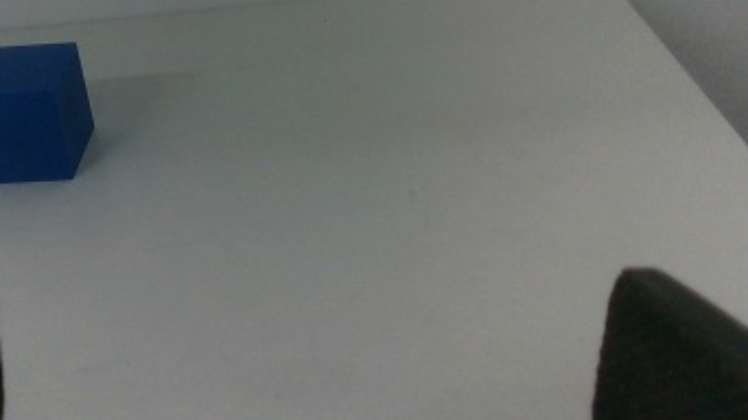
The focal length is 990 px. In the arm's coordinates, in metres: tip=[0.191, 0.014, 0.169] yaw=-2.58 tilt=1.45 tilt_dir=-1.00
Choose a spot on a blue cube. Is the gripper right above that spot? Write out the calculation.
Blue cube: at (20, 114)
Where the gripper would land: below the image
Offset right in the image ≈ -0.126 m
Offset up in the image ≈ 0.317 m
Image right, in the arm's axes = (cos(yaw), sin(yaw)) = (cos(-2.58), sin(-2.58)) = (-0.846, -0.533)
Image up, in the arm's axes = (-sin(yaw), cos(yaw)) = (0.533, -0.846)
Move = offset right × image right + offset up × image up = -0.126 × (-0.846, -0.533) + 0.317 × (0.533, -0.846) = (0.276, -0.201) m
Goal = tip + move = (0.191, 0.014) + (0.276, -0.201) = (0.467, -0.187) m
Length of the move = √(0.276² + (-0.201)²) = 0.341 m
Lined up (within 0.02 m)? 0.341 ≥ 0.02, so no
